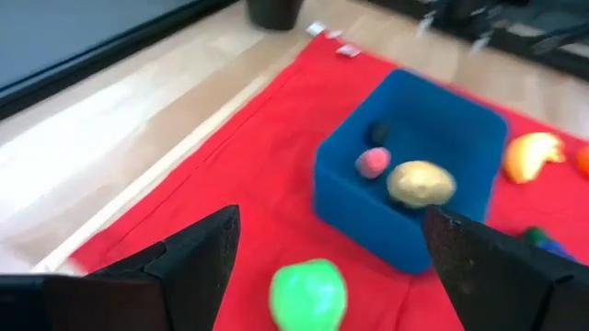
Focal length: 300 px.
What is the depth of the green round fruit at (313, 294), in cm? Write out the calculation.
Actual size ~ 4.8 cm
Opposite edges: (270, 294), (346, 294)
Size in the image = 346 - 270 = 76 px
Depth = focal length * actual size / size in the image = 300 * 4.8 / 76 = 18.9 cm
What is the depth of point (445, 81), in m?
0.458
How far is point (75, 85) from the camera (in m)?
0.304
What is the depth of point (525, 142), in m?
0.340
